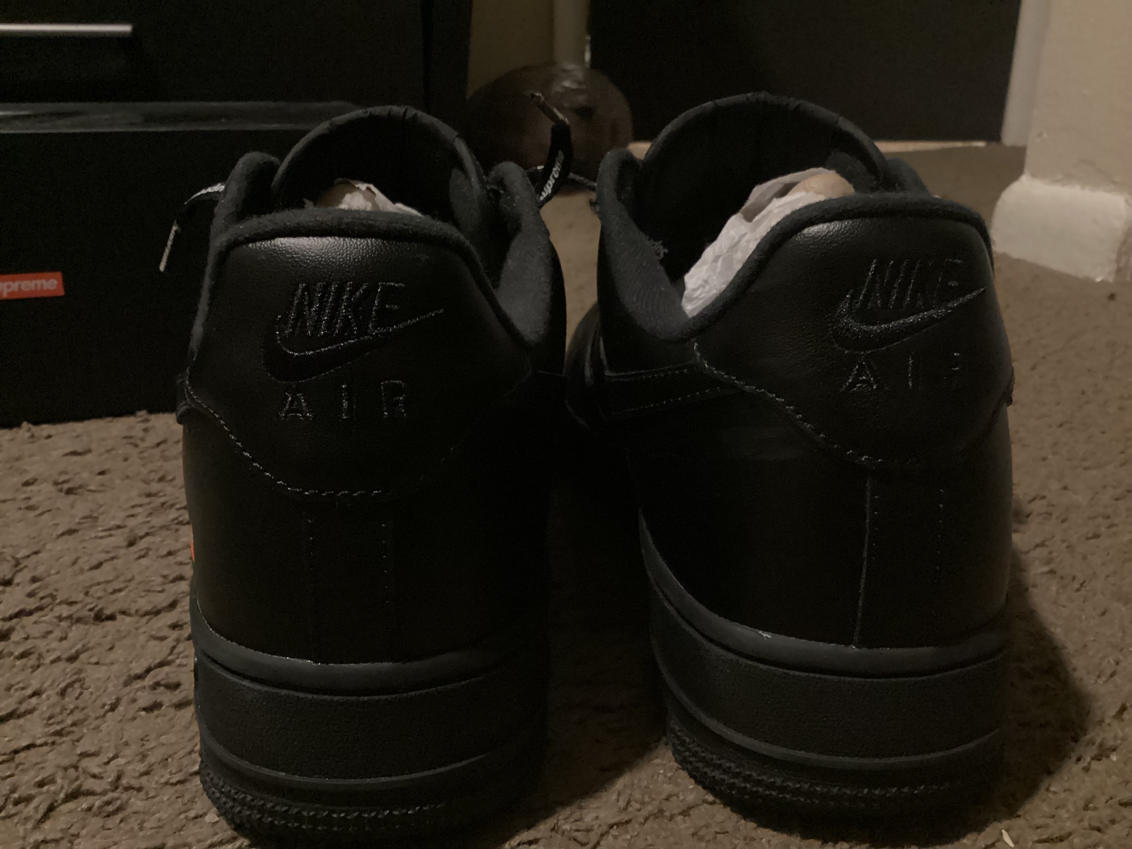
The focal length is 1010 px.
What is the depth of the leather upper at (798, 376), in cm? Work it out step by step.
Edges: (788, 99), (788, 638)
Actual size ~ 17.3 cm
Size in the image = 638 - 99 = 539 px
Depth = focal length * actual size / size in the image = 1010 * 17.3 / 539 = 32.4 cm
